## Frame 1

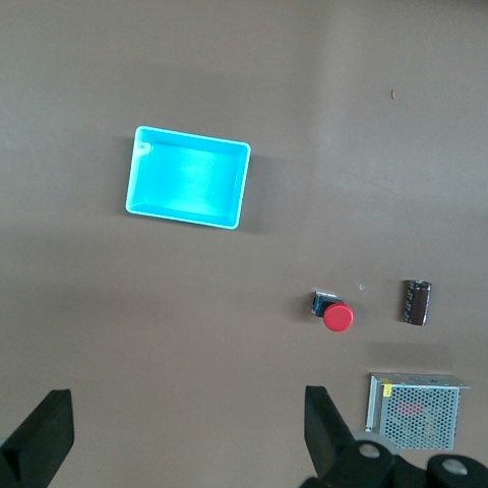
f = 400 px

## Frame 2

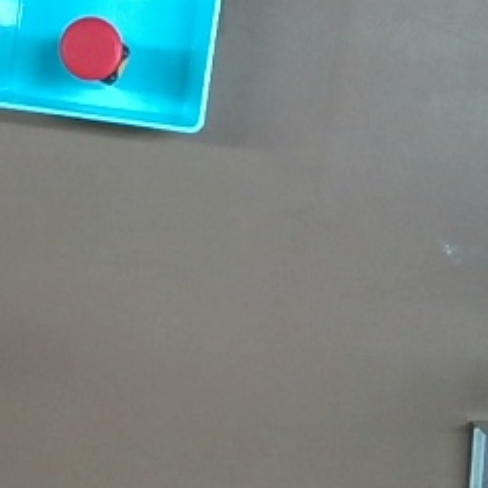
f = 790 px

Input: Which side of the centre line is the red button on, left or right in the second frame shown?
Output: left
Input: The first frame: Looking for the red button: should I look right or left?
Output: right
